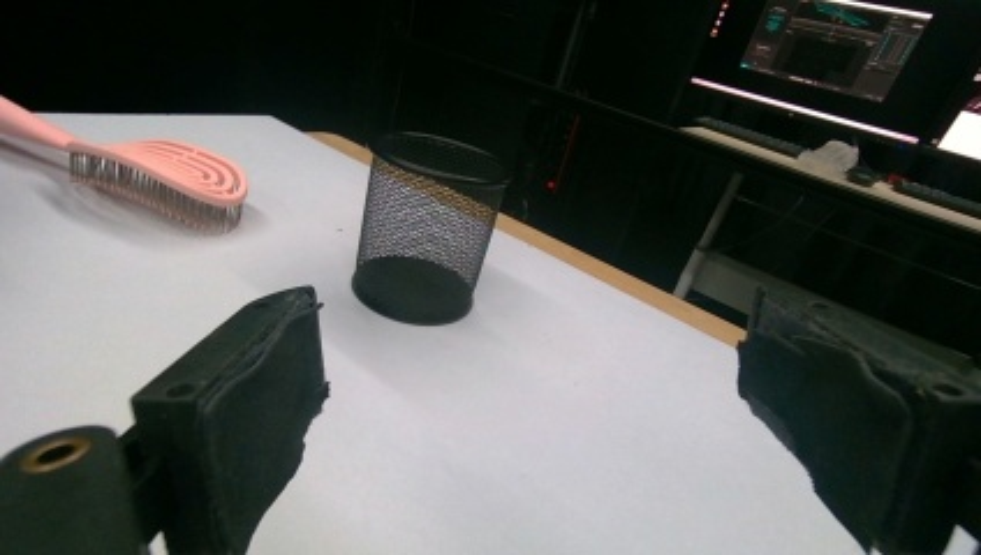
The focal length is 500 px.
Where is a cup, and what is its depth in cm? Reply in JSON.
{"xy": [426, 227], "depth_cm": 28.6}
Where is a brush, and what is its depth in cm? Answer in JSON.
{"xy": [163, 174], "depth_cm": 32.6}
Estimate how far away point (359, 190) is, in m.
0.493
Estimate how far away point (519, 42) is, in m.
1.473
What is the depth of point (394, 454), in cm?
22.0
